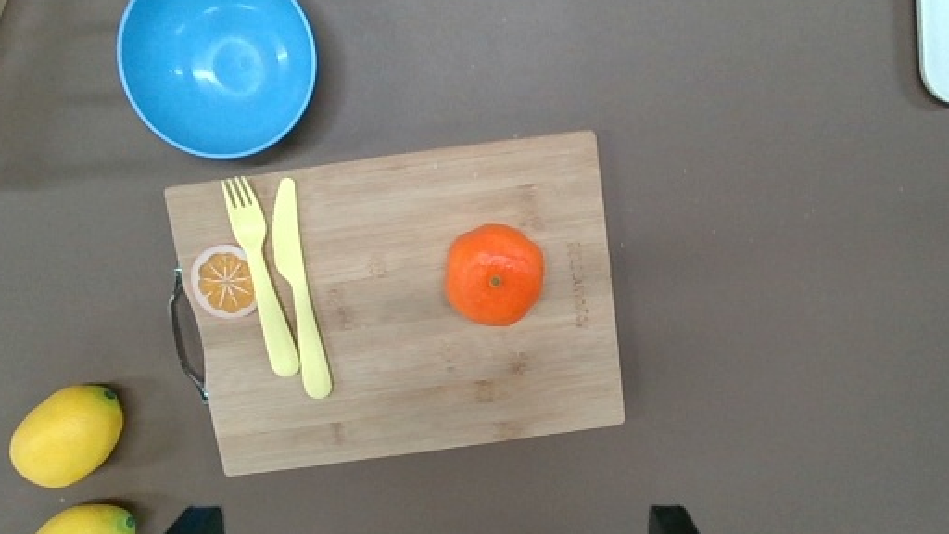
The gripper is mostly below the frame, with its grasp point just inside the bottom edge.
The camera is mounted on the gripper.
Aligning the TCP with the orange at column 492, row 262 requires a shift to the right.
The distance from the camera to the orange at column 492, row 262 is 500 mm.
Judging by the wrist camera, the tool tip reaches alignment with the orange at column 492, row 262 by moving up.
